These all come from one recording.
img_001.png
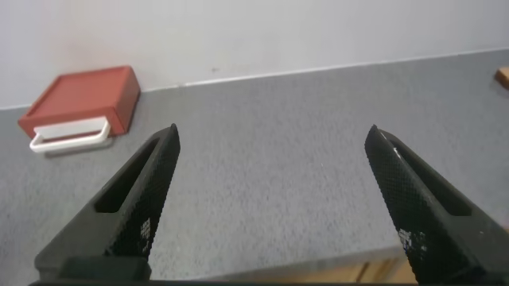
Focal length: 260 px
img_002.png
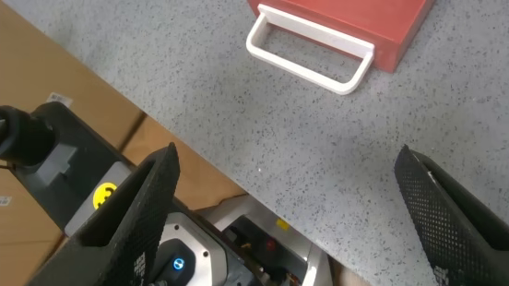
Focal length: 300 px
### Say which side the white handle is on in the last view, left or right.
Right

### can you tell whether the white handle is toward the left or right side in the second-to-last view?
Left

